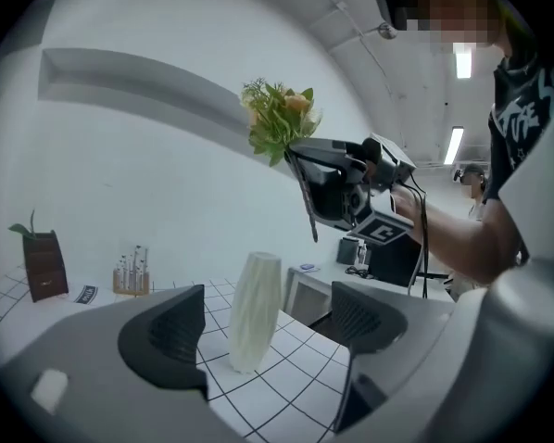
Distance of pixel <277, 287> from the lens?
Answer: About 17.9 centimetres.
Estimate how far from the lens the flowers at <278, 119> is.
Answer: About 18.4 centimetres.
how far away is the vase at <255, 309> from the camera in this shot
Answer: About 16.1 centimetres.
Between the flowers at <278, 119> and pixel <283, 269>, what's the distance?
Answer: About 83.2 centimetres.
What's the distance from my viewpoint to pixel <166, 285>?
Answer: About 35.3 centimetres.
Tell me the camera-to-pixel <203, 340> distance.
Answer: About 21.0 centimetres.
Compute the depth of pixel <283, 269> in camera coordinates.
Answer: About 87.3 centimetres.
